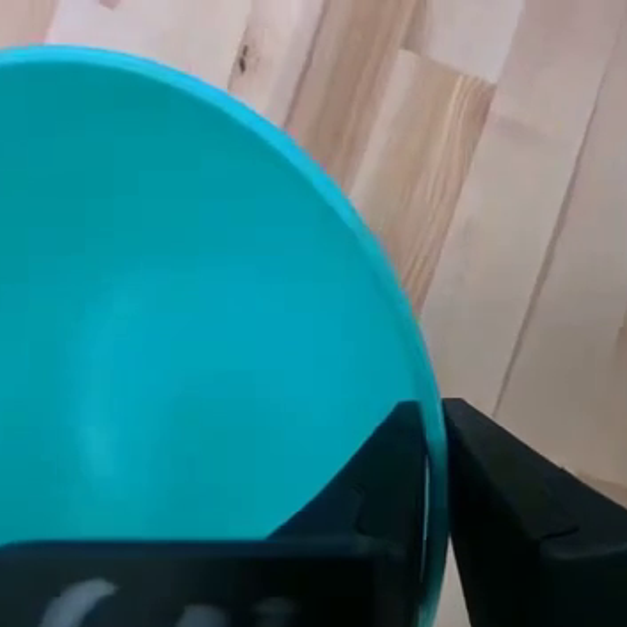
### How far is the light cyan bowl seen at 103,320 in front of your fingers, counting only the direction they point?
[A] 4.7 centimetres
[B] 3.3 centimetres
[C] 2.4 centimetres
A

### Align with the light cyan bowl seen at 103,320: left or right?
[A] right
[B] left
B

